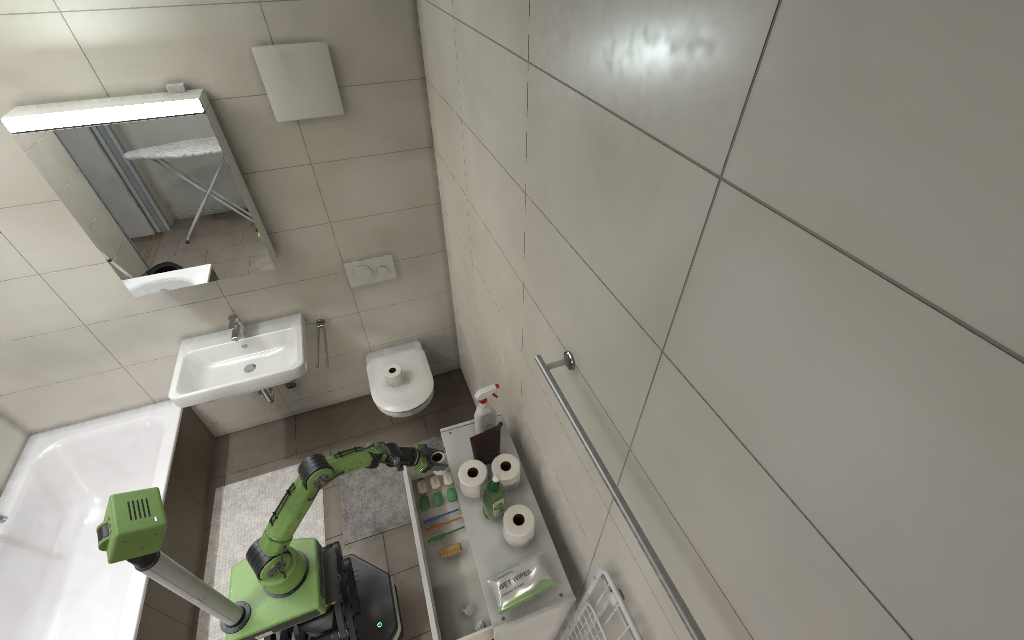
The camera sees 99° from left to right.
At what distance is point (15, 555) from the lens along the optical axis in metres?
2.003

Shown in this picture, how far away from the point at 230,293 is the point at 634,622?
2275 mm

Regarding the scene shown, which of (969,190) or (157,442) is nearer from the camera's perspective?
(969,190)

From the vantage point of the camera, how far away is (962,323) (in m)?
0.338

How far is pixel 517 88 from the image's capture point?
102.4 cm

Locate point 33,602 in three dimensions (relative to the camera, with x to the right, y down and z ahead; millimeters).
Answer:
(-2181, 1288, 2005)

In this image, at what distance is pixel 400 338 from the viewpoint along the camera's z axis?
285.9cm

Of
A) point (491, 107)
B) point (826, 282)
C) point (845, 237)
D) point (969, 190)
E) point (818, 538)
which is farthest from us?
point (491, 107)

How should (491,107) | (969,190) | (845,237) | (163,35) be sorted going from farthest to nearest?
(163,35) → (491,107) → (845,237) → (969,190)

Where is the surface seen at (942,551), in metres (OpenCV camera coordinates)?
(0.383, 0.206, 0.391)

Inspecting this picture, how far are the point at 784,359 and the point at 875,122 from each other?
0.251m

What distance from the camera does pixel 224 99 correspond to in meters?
1.734

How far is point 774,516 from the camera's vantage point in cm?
57.7

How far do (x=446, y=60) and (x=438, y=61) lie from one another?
134mm

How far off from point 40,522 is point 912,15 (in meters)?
3.418

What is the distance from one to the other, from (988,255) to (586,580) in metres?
1.500

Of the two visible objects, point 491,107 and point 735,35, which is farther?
point 491,107

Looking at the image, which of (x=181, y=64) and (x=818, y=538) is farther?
(x=181, y=64)

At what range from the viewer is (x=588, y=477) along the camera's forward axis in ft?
3.998

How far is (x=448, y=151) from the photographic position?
1870 millimetres

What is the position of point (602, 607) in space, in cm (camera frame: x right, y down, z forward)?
(26.2, 83.4, 127.5)

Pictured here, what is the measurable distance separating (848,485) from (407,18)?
6.789 ft

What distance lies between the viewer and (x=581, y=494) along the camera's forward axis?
131.3cm
